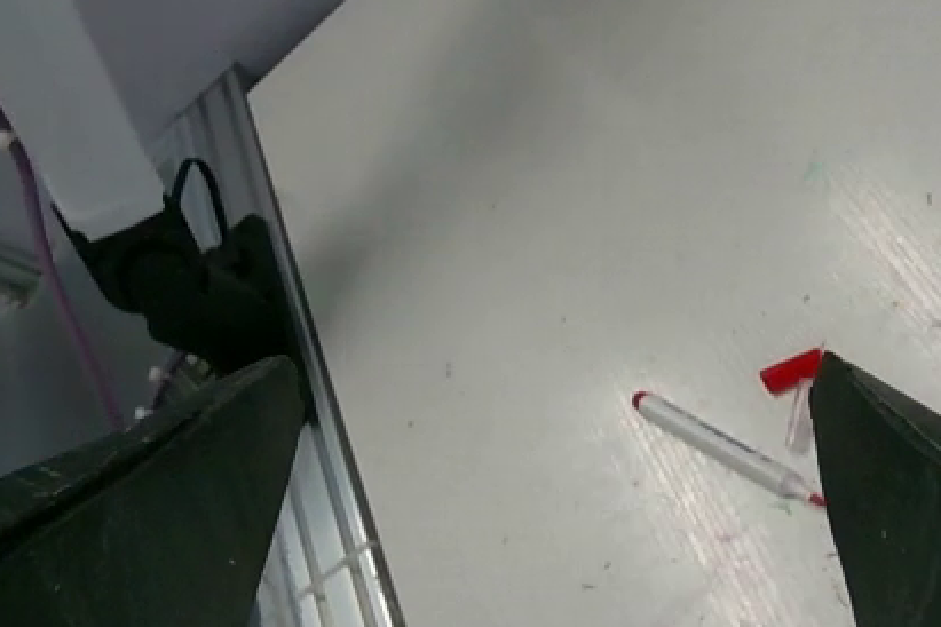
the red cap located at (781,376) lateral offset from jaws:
Right 10.0 centimetres
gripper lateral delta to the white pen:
Right 9.6 centimetres
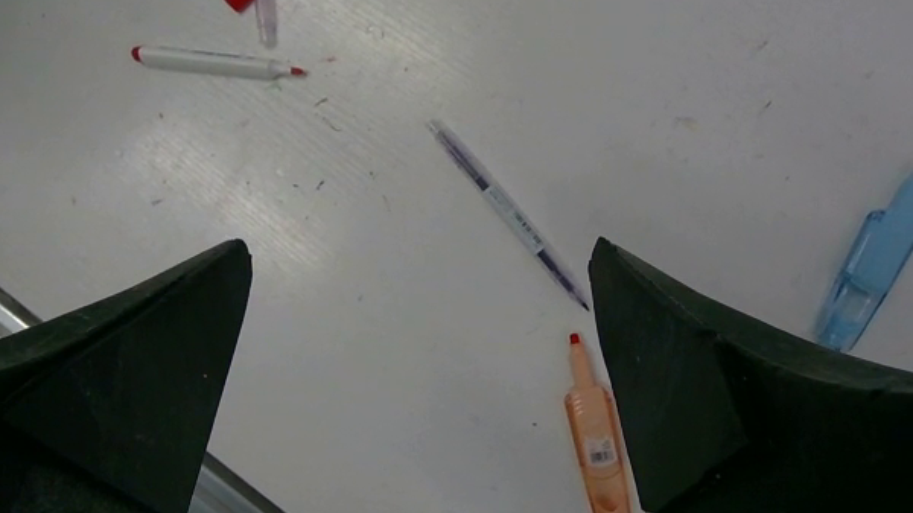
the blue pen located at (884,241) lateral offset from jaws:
Right 25.4 centimetres
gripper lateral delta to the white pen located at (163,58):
Left 17.2 centimetres
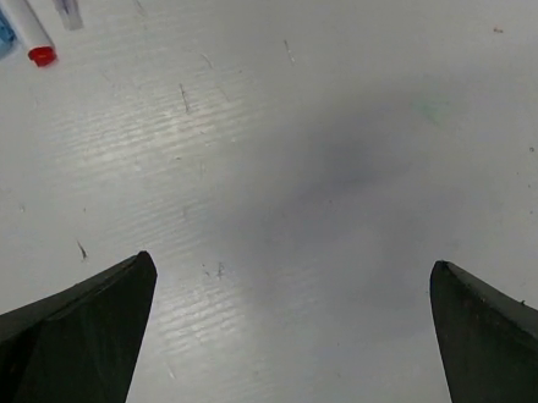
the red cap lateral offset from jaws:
Left 14.1 centimetres
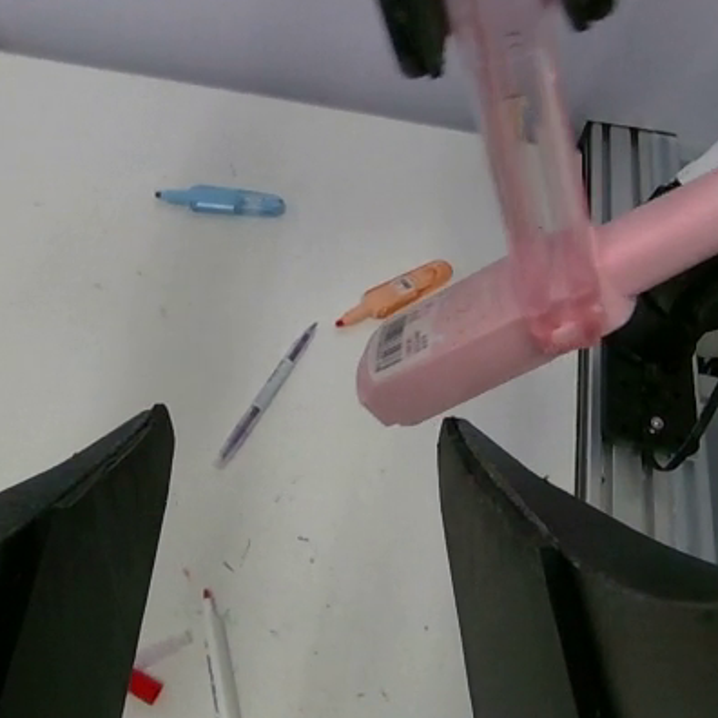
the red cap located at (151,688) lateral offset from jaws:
Left 10.1 centimetres
